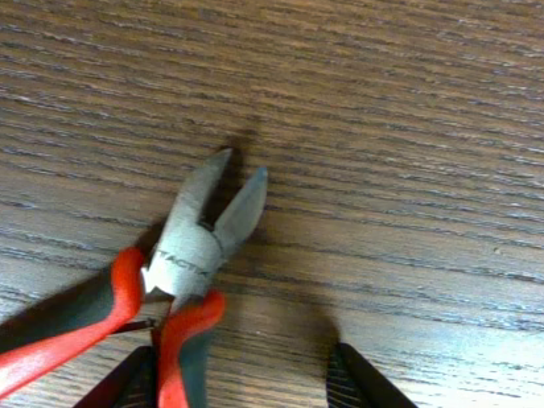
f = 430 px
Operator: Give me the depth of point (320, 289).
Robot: 9.2 centimeters
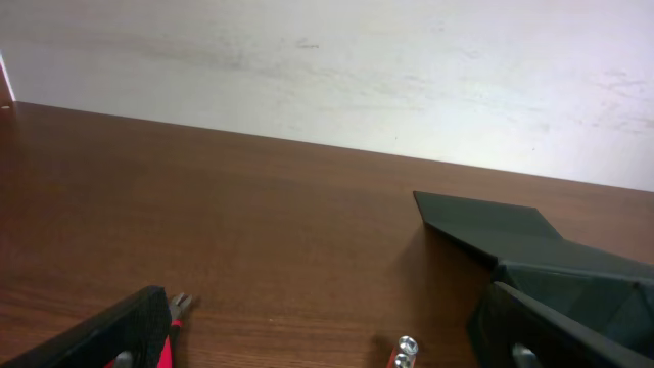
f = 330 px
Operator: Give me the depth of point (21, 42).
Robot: 53.8 centimeters
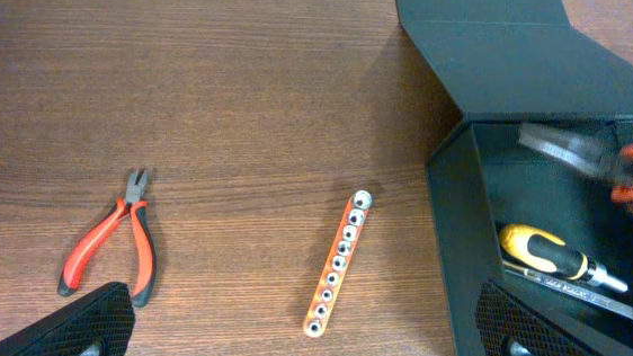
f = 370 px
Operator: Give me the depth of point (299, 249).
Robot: 30.4 centimeters
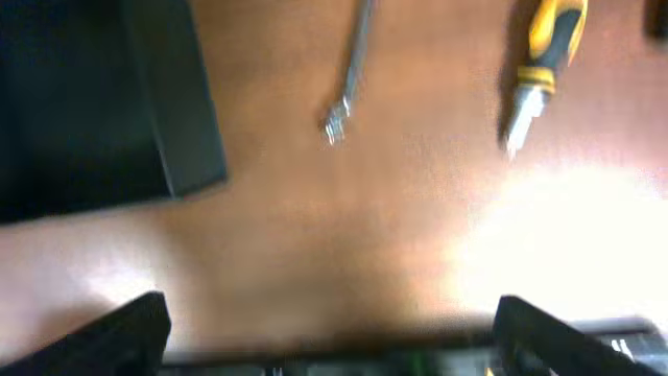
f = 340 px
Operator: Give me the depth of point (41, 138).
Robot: 33.1 centimeters
